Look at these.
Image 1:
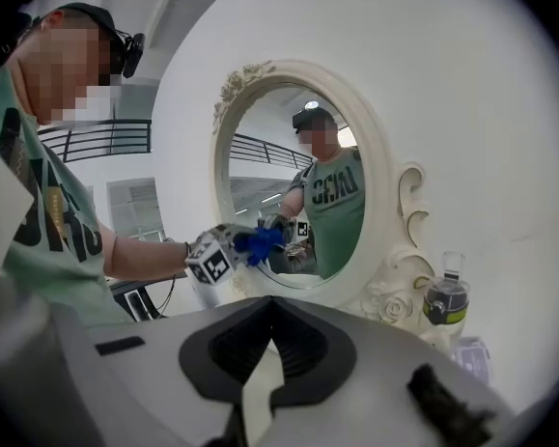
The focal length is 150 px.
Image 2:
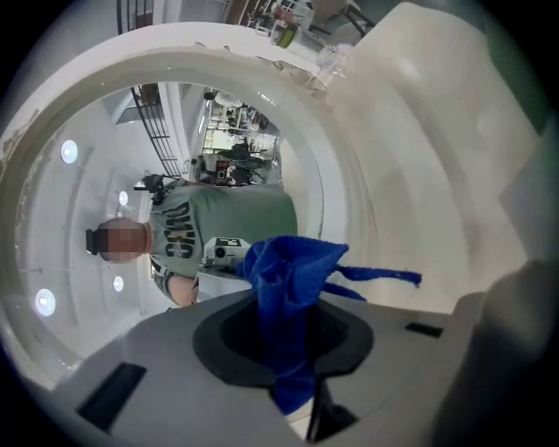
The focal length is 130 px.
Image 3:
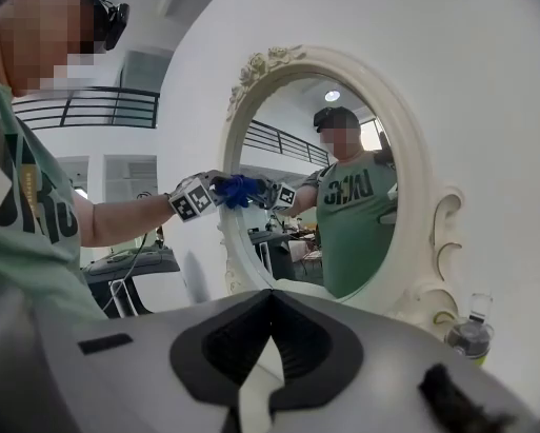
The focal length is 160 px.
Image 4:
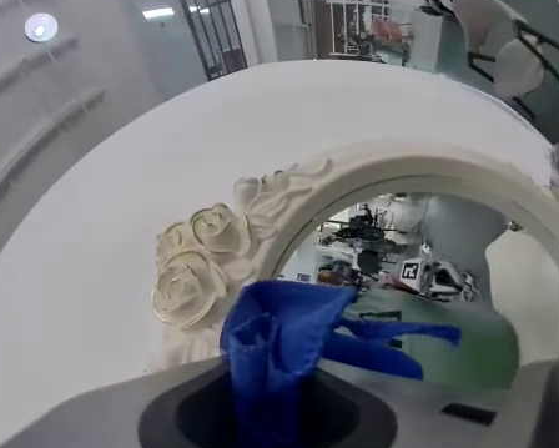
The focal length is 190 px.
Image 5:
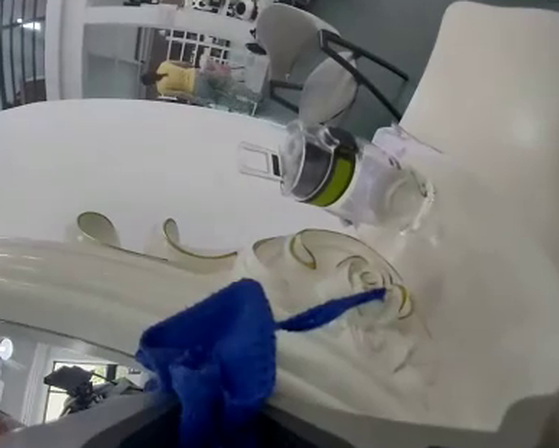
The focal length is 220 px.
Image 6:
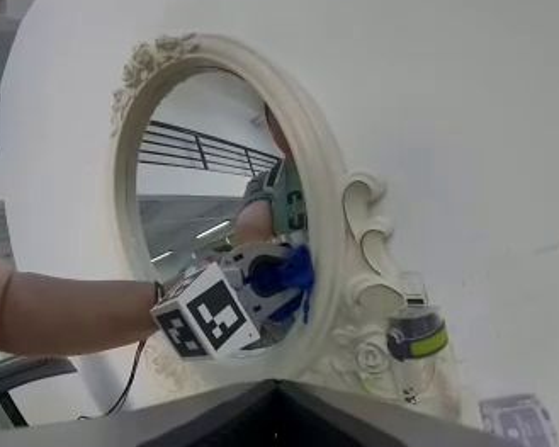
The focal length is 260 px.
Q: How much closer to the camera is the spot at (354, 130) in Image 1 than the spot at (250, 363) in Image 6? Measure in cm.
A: 20.9 cm
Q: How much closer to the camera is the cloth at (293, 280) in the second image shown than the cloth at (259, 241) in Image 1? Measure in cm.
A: 30.2 cm
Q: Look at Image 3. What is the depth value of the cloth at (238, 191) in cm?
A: 43.1 cm
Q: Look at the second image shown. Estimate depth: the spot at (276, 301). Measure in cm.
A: 7.3 cm
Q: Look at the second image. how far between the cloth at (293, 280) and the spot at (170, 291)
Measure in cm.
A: 55.2 cm
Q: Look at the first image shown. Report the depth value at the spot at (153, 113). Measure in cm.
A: 149.6 cm
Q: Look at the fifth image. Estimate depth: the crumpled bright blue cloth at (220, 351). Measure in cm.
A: 7.9 cm
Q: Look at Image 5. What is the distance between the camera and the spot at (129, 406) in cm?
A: 5.1 cm
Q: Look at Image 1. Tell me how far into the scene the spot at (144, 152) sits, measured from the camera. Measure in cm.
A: 181.3 cm
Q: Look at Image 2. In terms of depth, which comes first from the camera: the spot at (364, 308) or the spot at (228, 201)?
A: the spot at (364, 308)
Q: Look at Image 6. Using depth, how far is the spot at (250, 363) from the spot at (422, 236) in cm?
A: 33.3 cm
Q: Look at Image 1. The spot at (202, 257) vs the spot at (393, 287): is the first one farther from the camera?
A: yes
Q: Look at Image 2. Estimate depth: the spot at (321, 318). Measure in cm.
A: 6.7 cm
